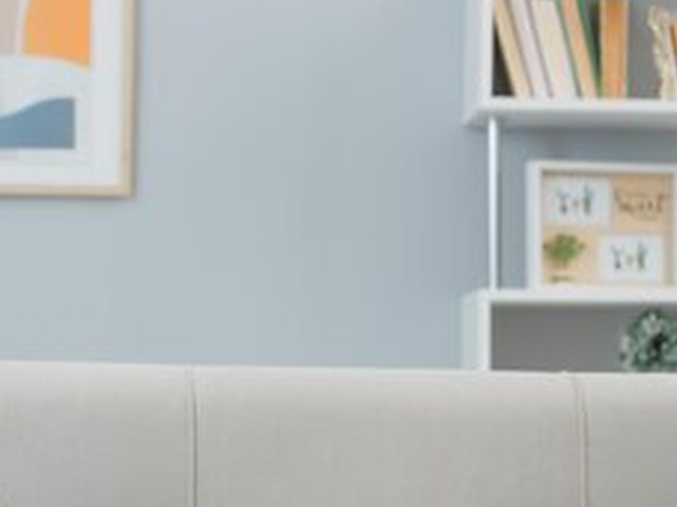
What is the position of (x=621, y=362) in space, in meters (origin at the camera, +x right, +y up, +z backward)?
(0.49, -0.19, -4.17)

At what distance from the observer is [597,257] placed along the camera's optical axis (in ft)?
13.7

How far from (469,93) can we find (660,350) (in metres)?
0.55

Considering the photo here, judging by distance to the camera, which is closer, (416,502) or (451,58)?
(416,502)

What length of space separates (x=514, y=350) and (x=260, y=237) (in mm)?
493

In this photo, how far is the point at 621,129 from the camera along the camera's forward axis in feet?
14.0

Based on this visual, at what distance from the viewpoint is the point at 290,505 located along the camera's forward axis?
238 cm

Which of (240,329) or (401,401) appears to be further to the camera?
(240,329)

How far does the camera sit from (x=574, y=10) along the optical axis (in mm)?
4080

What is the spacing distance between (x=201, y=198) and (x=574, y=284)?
0.67 metres

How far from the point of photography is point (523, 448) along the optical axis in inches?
95.8

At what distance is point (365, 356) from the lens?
4202 mm

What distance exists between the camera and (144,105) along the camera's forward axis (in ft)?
13.8

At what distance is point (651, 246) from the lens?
419 cm

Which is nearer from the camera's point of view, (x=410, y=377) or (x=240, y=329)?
(x=410, y=377)

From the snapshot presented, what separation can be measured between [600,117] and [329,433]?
5.96 feet

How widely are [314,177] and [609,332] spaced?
0.59 metres

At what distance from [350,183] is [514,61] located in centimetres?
38

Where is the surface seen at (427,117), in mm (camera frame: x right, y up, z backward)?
(158, 241, -4248)

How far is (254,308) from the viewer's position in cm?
420

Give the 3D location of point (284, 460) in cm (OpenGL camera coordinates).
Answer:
(-5, -21, -239)
